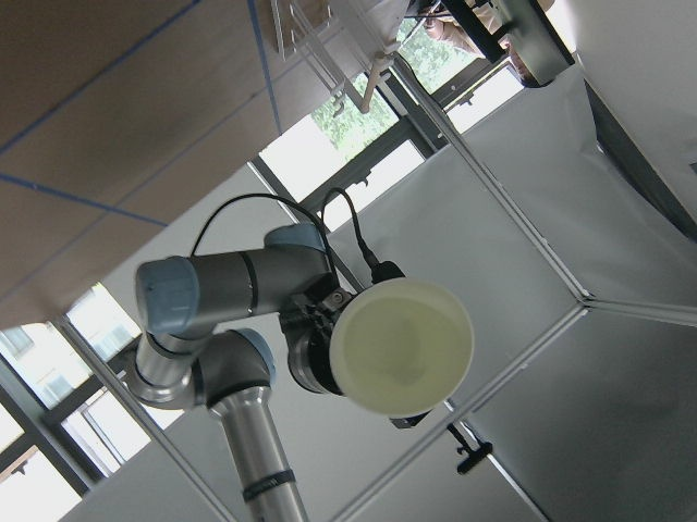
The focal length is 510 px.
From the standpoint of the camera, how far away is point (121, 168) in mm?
857

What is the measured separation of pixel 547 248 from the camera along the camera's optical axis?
1.430 metres

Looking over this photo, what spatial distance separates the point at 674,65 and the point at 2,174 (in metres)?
2.579

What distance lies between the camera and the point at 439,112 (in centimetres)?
140.1

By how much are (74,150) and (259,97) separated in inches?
16.52

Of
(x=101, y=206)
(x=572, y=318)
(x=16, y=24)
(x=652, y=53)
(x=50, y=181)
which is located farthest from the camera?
(x=652, y=53)

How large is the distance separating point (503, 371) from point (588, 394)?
5.252 ft

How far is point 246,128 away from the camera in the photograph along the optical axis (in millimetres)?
1135

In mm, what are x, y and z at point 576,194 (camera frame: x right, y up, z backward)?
(1297, 399, -2887)

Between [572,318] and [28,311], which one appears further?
[572,318]

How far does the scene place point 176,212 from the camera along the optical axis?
1.314m

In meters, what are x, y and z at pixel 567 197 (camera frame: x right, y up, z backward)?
(1.245, 0.380, -2.882)

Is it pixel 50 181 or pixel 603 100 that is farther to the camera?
pixel 603 100

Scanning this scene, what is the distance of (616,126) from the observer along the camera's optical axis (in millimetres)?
2837

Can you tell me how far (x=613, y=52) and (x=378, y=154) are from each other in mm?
1267

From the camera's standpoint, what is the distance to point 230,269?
21.75 inches

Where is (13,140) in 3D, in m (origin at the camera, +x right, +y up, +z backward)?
(-0.390, 0.143, -0.586)

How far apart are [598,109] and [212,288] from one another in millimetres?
2908

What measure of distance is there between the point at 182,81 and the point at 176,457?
1035 millimetres

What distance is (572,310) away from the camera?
1461mm

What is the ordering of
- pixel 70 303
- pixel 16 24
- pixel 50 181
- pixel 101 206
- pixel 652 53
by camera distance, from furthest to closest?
pixel 652 53
pixel 70 303
pixel 101 206
pixel 50 181
pixel 16 24

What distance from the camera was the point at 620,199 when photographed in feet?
9.492

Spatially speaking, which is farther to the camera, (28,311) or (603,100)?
(603,100)
